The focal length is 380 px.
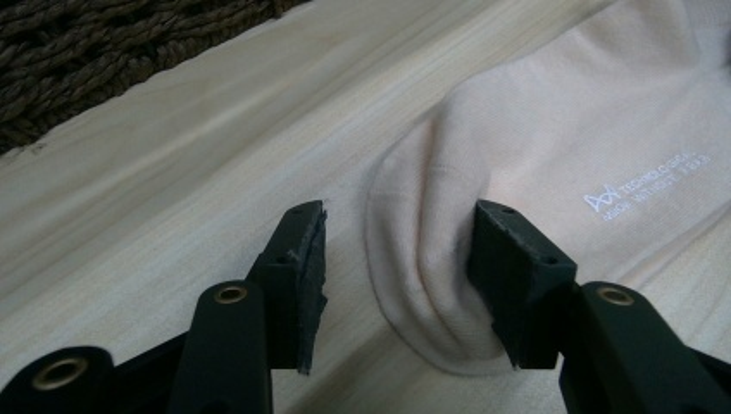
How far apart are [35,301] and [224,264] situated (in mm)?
53

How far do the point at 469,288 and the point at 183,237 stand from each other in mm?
86

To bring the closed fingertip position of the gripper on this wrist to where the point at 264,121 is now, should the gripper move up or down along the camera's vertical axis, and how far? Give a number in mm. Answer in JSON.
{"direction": "up", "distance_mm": 38}

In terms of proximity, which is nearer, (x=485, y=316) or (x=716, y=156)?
(x=485, y=316)

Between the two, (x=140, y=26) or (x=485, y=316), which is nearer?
(x=485, y=316)

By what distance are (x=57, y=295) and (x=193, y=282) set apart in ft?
0.125

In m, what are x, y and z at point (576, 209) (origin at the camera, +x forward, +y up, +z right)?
(0.103, -0.001, 0.059)

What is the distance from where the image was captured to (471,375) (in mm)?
102

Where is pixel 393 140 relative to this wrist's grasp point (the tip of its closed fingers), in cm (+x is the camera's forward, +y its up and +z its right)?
(1.9, 3.1, 0.0)

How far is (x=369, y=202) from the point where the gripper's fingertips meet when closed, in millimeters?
14

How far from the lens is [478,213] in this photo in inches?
3.65

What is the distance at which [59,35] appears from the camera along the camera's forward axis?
109 mm

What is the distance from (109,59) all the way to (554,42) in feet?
0.518

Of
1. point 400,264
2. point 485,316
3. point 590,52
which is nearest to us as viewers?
point 485,316

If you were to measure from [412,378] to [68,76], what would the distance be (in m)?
0.140

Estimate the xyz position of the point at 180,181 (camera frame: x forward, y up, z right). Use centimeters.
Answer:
(12.2, 0.8, -6.1)

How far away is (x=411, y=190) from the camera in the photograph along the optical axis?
0.101m

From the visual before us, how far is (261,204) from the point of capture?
0.396ft

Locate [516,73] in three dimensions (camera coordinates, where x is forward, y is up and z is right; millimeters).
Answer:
(128, 46, 52)

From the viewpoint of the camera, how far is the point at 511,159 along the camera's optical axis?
111 millimetres

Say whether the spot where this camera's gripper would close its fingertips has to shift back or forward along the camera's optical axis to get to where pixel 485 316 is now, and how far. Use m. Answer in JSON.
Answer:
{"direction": "back", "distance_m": 0.025}

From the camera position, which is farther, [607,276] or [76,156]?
[76,156]

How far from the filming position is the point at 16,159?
0.402 feet

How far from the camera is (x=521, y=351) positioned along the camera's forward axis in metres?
0.073

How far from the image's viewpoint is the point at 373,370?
4.03 inches

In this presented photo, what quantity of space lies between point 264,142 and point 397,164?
48mm

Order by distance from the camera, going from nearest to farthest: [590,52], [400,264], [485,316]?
1. [485,316]
2. [400,264]
3. [590,52]
